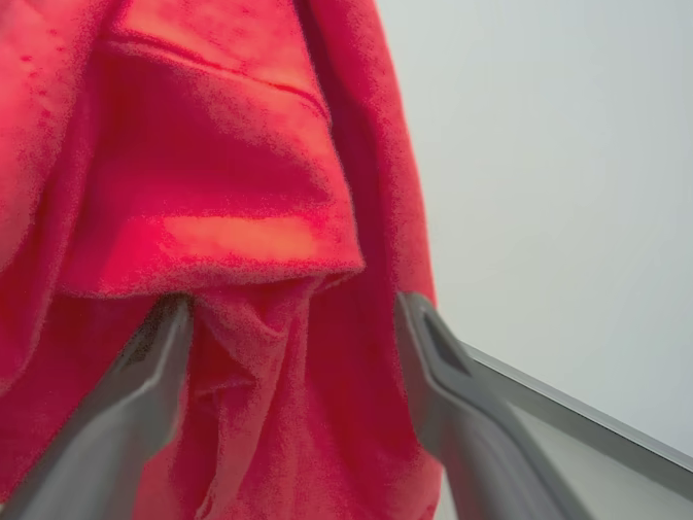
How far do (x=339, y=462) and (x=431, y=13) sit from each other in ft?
2.007

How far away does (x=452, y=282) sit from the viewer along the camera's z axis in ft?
2.473

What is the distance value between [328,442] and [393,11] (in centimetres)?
63.1

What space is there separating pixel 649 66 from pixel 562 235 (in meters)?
0.200

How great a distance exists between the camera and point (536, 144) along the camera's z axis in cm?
62.8

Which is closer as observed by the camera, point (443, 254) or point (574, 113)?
point (574, 113)

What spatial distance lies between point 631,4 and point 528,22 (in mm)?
96

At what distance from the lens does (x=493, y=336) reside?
755mm

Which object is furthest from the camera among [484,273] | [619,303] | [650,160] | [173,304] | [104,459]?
[484,273]

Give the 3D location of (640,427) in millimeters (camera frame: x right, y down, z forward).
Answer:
(369, 213, 687)

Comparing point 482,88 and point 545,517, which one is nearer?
point 545,517

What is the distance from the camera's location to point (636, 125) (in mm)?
569

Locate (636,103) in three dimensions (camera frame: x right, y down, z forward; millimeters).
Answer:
(295, -161, 560)

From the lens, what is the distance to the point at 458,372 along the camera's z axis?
86 mm

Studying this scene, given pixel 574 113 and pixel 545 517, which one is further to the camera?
pixel 574 113

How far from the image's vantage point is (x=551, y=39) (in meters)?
0.578

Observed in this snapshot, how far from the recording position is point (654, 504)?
2.299ft

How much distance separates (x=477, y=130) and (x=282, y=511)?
595 millimetres

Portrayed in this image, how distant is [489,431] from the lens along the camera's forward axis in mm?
75

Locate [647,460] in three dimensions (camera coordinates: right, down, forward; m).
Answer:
(0.417, 0.282, 0.759)

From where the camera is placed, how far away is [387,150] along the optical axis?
0.352 ft

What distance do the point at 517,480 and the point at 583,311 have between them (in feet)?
2.161

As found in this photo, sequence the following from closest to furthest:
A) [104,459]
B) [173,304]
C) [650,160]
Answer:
[104,459], [173,304], [650,160]
